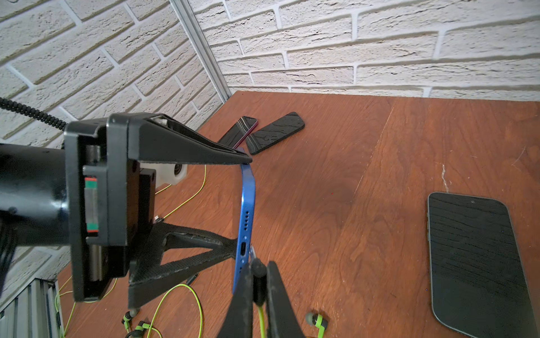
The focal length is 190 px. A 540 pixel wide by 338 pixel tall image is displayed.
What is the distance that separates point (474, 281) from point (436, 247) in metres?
0.037

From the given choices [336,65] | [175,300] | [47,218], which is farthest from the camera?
[336,65]

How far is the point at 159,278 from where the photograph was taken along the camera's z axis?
0.130 m

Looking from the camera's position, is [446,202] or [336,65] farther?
[336,65]

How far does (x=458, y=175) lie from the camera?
0.267 metres

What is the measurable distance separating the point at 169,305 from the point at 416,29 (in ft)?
1.903

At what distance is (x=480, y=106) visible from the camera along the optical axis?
0.318m

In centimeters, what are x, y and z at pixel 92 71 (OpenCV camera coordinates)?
(-40.3, -21.0, 45.3)

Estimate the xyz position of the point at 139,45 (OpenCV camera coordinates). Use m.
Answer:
(-0.329, -0.302, 0.512)

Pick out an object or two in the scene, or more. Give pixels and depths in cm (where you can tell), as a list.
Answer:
- black phone [276,131]: 46.4 cm
- thin yellow-green earphone cord [261,319]

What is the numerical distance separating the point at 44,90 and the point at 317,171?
0.592 meters

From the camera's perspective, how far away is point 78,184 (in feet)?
0.323

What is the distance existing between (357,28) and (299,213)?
0.346 metres

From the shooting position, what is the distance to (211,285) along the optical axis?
0.295 meters

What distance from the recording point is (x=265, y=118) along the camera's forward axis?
52.6cm

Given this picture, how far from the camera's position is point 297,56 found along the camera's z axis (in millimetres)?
482

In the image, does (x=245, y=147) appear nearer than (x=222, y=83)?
Yes

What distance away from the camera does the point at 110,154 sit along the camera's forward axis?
0.100 m
